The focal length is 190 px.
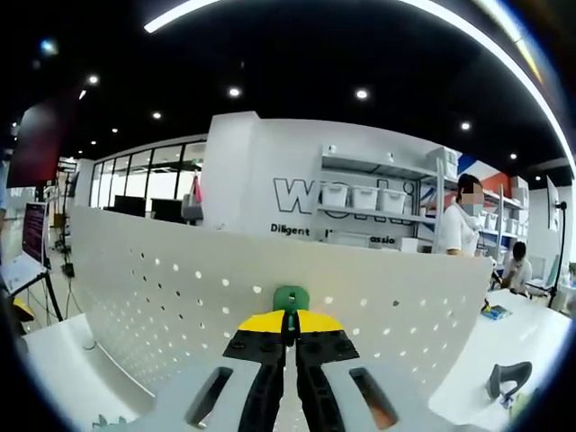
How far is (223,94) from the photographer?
94.69 inches

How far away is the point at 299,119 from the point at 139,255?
2.89m

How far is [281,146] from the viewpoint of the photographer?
8.485ft

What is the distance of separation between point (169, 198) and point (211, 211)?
5.529 feet

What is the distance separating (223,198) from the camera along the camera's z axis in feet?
8.12

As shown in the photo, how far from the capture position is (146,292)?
0.500 ft

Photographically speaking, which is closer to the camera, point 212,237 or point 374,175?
point 212,237

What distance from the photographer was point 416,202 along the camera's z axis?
2.33m

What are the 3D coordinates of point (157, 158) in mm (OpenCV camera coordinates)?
(-3090, -1473, 3414)

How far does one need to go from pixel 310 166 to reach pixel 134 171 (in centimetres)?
442.1

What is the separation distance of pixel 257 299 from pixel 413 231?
282.9cm

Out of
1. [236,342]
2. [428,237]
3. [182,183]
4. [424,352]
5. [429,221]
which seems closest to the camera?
[236,342]

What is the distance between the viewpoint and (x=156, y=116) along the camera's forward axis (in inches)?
86.56

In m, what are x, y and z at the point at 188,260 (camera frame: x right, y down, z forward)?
(-0.085, 0.032, 0.140)

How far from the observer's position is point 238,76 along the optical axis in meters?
2.06

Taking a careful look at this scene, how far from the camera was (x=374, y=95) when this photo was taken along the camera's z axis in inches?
79.24

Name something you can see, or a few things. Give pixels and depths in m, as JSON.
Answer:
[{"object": "white pegboard", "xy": [180, 289], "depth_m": 0.143}]

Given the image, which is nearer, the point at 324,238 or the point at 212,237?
the point at 212,237
